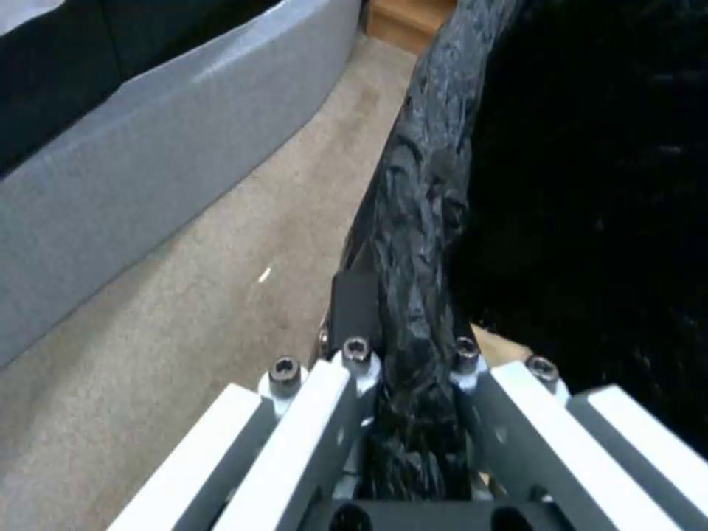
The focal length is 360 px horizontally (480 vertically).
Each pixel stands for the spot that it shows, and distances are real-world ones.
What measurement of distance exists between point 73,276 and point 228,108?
0.274 meters

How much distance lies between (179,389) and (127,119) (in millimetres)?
261

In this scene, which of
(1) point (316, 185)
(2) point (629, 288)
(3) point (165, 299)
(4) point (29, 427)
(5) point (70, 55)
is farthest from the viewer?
(1) point (316, 185)

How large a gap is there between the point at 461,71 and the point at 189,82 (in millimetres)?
462

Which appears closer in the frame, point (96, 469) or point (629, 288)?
point (629, 288)

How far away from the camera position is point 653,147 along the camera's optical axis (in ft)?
0.595

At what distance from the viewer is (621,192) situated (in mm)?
197

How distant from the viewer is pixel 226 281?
21.60 inches

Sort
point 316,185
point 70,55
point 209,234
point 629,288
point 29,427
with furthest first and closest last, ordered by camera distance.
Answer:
point 316,185 > point 209,234 > point 29,427 > point 70,55 > point 629,288

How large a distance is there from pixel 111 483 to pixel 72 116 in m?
0.310

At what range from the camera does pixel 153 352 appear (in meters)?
0.479

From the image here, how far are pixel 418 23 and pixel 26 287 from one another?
90.5 cm

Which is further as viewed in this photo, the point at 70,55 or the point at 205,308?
the point at 205,308

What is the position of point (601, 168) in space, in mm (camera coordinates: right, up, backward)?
(136, 40, -198)

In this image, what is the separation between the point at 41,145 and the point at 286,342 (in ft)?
1.066

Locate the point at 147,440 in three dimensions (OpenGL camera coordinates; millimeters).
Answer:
(-249, -158, -425)

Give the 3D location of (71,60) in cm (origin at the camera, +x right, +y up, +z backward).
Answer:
(-29.5, 15.9, -36.8)

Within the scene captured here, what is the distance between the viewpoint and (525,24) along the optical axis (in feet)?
0.523

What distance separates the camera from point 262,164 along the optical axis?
683mm

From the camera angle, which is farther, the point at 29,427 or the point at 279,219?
the point at 279,219

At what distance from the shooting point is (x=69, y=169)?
0.402 meters

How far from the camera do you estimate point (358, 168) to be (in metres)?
0.722

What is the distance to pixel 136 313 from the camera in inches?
19.77
